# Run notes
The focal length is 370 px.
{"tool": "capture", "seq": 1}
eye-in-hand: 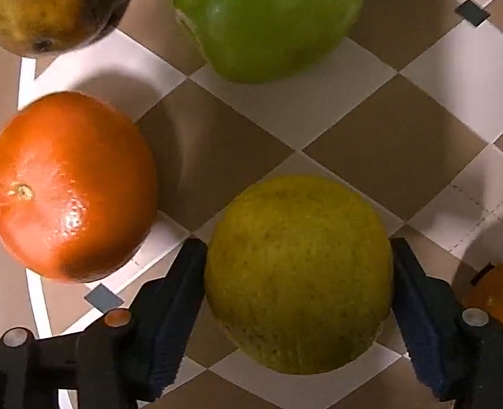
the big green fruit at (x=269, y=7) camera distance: 86 mm
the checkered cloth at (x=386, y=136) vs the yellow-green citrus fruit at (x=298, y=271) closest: the yellow-green citrus fruit
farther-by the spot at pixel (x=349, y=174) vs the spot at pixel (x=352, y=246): 46 mm
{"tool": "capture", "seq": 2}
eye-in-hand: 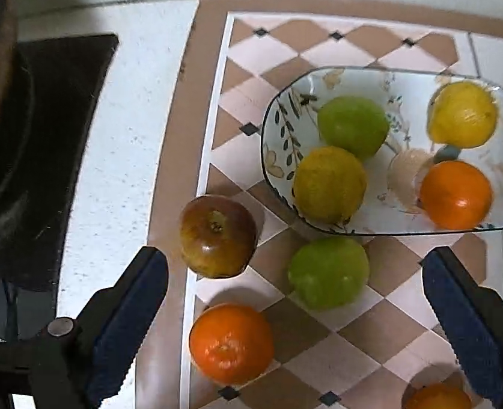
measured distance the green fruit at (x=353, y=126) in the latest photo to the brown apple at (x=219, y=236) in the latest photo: 131 mm
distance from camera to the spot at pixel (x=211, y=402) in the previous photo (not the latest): 148 mm
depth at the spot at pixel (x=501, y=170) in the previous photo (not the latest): 130 mm
